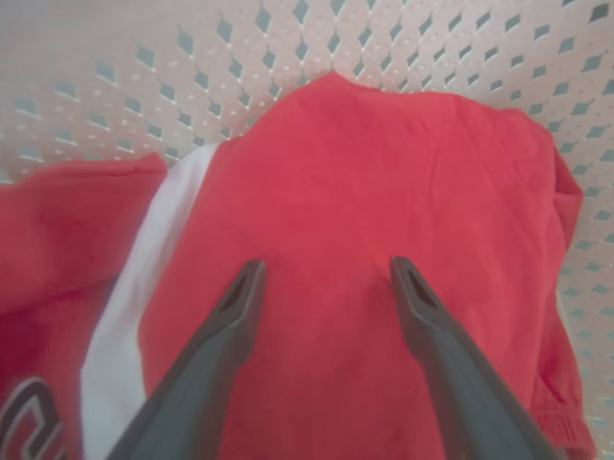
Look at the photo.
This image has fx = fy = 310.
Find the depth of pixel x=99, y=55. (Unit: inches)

Approximately 4.5in.

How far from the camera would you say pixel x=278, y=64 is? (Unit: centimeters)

Roughly 14.8cm from the viewpoint.

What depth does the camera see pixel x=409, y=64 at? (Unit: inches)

Roughly 6.0in.

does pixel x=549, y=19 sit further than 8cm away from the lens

yes

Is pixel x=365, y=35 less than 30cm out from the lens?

yes

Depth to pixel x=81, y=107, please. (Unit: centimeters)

13.0cm from the camera.

